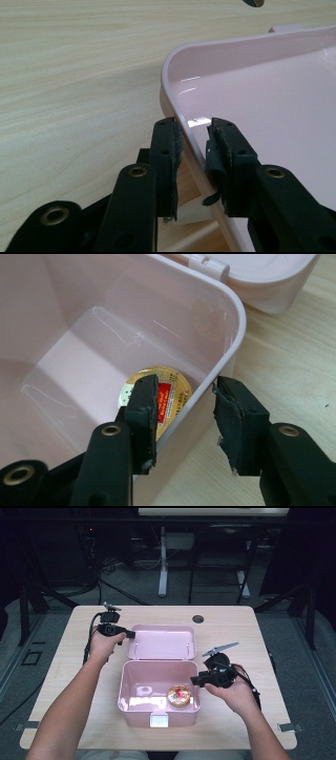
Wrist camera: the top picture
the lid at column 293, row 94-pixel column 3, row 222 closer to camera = pixel column 3, row 222
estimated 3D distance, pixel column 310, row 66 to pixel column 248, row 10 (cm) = 15.8
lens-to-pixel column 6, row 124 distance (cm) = 17.7
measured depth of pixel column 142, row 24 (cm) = 25.0
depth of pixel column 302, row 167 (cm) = 16.4
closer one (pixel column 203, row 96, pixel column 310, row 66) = pixel column 203, row 96
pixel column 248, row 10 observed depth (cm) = 31.6
